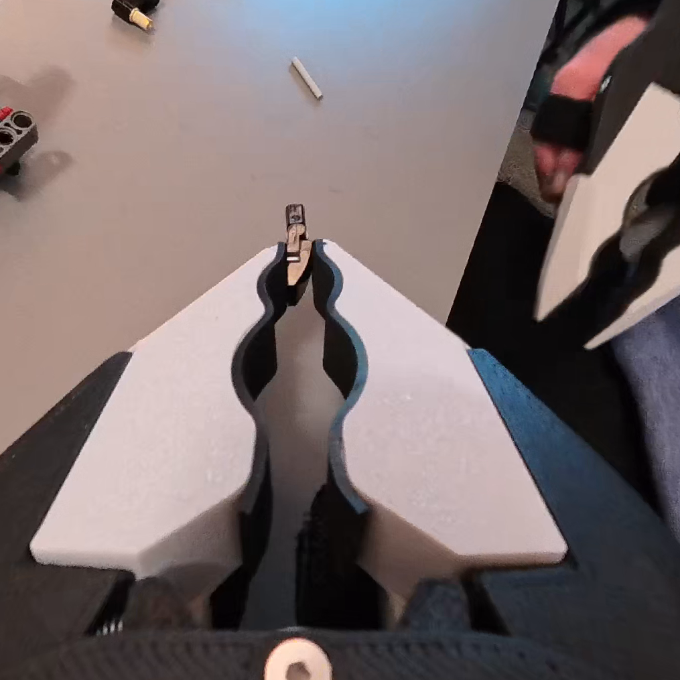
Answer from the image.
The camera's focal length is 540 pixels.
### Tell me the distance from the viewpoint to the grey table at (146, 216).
Close to 17.6cm.

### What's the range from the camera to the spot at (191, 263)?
Roughly 17.7cm from the viewpoint.

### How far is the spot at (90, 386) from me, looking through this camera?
It's 8.5cm away.

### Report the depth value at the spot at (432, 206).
The spot at (432, 206) sits about 24.1cm away.

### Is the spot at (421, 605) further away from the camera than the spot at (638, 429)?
No

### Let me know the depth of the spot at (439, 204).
About 24.4cm.

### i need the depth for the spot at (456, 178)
About 25.7cm from the camera.

